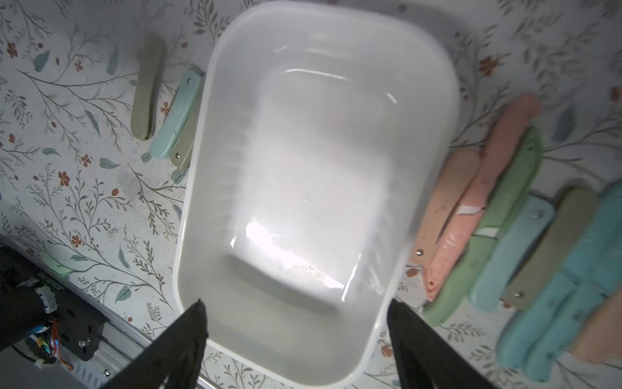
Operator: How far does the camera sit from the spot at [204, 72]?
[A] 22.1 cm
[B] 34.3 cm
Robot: A
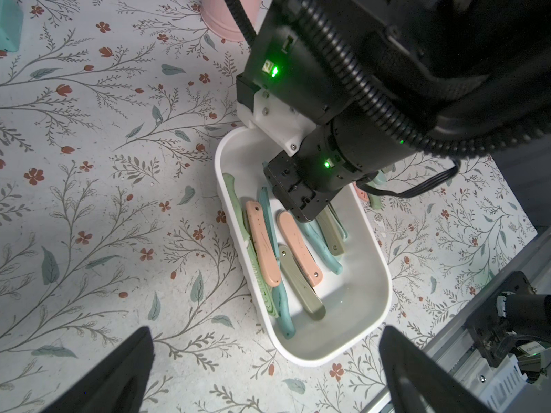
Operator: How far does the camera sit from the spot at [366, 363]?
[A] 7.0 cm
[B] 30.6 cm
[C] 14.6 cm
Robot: B
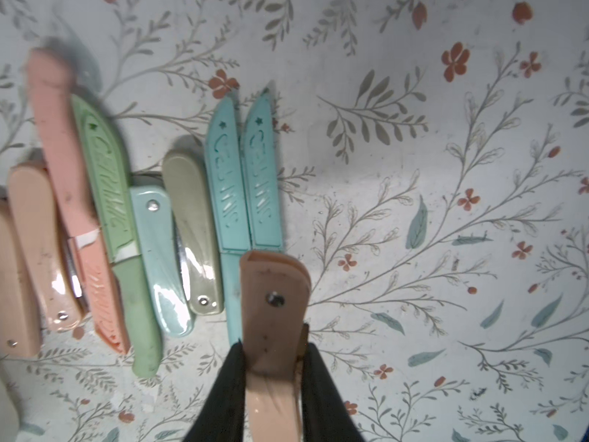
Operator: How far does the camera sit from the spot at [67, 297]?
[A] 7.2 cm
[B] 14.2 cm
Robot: B
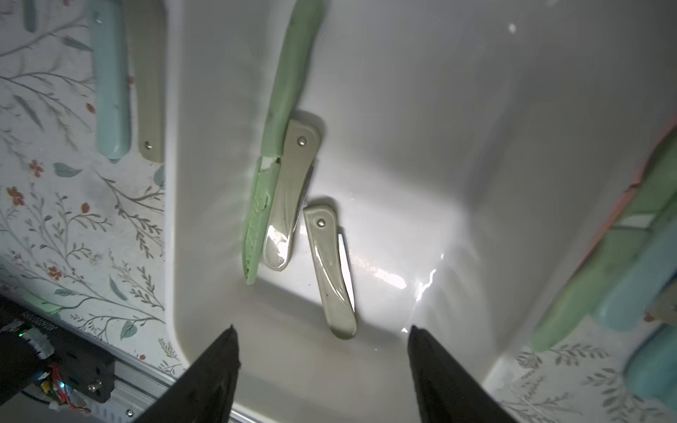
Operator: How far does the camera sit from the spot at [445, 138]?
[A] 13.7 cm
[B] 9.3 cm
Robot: A
